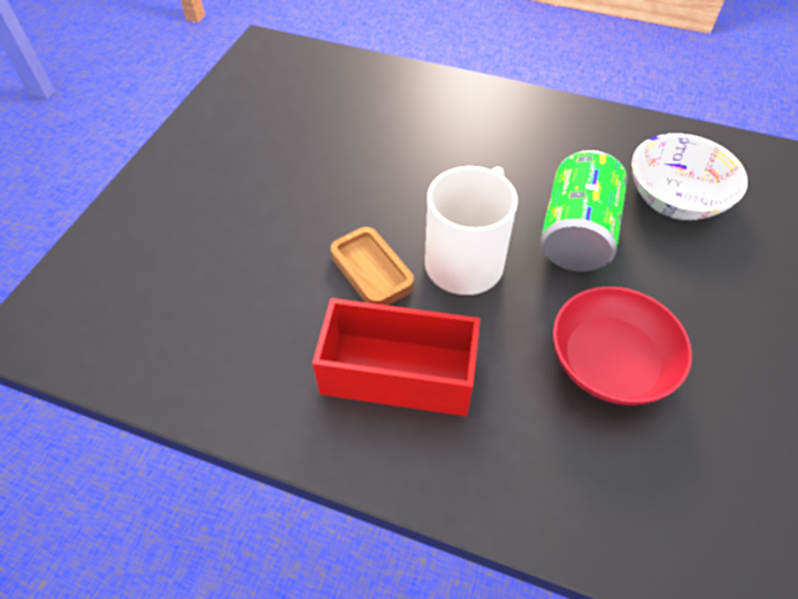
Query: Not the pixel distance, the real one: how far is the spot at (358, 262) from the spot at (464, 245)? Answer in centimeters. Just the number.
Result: 13.0
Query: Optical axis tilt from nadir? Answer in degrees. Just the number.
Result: 36
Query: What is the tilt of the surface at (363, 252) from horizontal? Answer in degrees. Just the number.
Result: 0
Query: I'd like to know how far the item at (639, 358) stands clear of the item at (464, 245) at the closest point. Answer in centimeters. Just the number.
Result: 7.6
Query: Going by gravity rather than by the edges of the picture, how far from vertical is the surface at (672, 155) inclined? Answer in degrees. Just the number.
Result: 32
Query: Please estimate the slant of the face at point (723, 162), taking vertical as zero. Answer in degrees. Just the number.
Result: 21
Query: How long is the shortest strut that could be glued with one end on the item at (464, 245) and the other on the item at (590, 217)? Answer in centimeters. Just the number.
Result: 3.3
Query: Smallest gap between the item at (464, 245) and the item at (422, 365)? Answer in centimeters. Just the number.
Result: 6.5
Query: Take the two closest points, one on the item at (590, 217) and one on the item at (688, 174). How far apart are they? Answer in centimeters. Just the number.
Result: 2.2
